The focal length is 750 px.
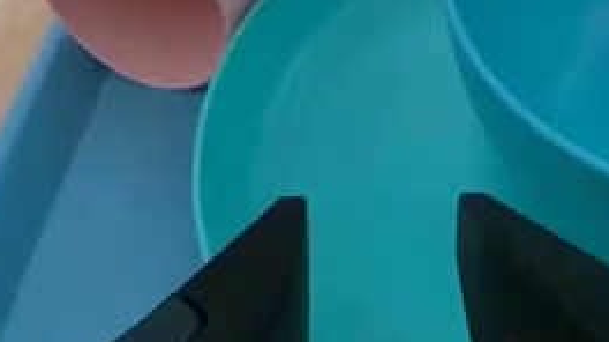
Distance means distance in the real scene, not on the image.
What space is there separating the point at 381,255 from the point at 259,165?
49 mm

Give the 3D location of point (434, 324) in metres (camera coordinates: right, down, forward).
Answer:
(0.036, 0.042, 0.214)

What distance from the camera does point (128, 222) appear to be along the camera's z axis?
25.9 centimetres

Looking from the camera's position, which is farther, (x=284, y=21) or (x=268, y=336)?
(x=284, y=21)

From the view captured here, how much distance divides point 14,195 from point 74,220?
2.2 centimetres

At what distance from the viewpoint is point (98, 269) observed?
24.9 centimetres

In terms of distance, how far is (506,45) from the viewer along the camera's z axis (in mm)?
225

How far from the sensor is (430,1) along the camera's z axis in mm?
277

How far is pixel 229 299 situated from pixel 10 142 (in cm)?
20.8

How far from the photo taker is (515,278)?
3.26 inches

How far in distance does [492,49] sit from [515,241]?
14.2cm

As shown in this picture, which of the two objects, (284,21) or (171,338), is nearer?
(171,338)

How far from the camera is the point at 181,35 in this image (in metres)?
0.29

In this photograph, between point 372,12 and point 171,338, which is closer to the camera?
point 171,338

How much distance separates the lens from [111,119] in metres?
0.29

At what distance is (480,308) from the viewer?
96 millimetres

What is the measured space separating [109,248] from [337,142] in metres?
0.08

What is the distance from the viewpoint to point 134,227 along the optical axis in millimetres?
257

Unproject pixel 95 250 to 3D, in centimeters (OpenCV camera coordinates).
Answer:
(-7.0, 2.6, 25.4)

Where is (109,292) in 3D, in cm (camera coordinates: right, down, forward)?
(-6.2, 3.8, 24.4)

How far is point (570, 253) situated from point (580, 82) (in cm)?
16.7
